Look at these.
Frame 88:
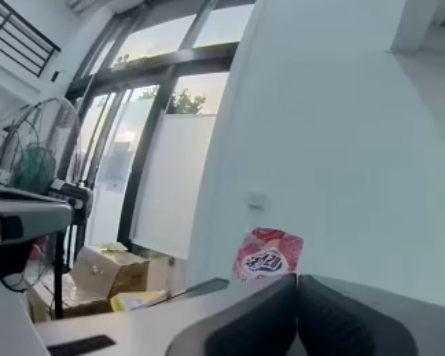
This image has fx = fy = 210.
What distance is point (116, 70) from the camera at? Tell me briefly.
About 9.4 ft from the camera.
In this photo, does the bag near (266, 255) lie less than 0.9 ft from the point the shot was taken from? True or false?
false
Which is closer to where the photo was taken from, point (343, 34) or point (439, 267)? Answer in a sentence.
Point (439, 267) is the nearer one.
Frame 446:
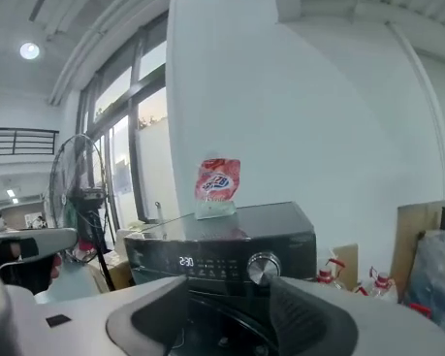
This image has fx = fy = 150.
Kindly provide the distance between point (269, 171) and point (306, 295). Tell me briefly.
Somewhere around 3.4 ft.
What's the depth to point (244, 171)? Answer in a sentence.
It's about 3.6 ft away.
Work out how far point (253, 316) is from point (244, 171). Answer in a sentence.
I get 3.1 ft.
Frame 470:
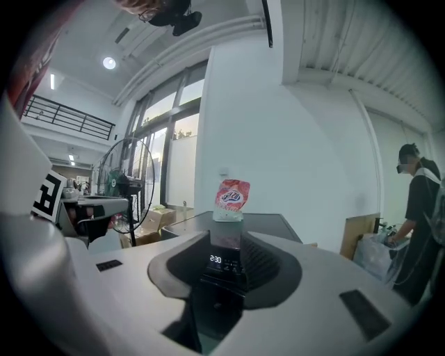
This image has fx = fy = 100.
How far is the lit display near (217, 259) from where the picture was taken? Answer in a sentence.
I'd say 1.0 ft.
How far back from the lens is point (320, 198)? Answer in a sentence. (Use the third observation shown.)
That's 2.8 ft.
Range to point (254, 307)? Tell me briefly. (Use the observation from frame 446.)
Estimated at 0.8 ft.
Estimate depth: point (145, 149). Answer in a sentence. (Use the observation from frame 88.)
It's about 7.3 ft away.
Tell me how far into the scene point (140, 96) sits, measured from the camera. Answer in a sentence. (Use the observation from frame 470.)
It's roughly 9.5 ft from the lens.
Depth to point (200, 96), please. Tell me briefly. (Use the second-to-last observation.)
Roughly 4.1 ft.
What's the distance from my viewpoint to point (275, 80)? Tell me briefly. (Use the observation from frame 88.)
4.5 ft, roughly.
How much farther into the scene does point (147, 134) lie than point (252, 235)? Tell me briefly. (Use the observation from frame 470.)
7.6 ft.
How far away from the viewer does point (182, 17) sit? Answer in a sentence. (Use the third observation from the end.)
The camera is 9.1 ft from point (182, 17).
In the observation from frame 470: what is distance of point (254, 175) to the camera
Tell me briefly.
Looks like 3.5 ft.
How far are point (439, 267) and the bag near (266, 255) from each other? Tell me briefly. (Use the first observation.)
About 3.3 ft.
